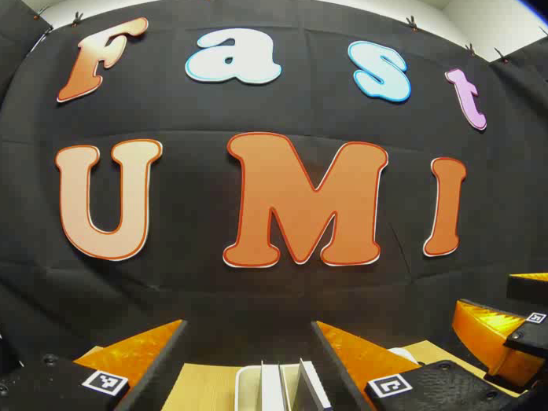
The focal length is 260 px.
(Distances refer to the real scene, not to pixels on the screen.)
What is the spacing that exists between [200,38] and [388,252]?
79.3 cm

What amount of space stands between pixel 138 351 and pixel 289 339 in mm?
563

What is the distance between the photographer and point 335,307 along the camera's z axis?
55.4 cm

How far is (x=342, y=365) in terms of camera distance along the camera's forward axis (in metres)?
0.084

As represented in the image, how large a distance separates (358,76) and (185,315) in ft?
2.702

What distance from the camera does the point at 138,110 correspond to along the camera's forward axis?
0.466 metres

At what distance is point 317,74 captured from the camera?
54.7 centimetres

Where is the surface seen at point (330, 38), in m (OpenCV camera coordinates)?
(0.184, -0.554, 0.563)

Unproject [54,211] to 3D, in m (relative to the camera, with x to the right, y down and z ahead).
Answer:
(-0.542, 0.015, 0.443)

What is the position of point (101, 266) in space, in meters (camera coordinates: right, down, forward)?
(-0.407, 0.167, 0.476)

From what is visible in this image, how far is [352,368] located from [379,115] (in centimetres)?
64.3

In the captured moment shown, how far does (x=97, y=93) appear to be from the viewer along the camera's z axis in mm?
444

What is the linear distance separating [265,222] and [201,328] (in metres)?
0.337

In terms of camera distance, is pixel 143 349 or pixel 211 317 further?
pixel 211 317

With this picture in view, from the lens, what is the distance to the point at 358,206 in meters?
0.549

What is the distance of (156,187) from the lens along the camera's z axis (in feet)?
1.573

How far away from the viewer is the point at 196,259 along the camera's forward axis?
504 mm

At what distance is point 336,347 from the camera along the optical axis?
105 mm

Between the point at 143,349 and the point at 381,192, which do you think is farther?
the point at 381,192

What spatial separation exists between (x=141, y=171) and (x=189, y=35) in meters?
0.439

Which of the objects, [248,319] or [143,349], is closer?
[143,349]
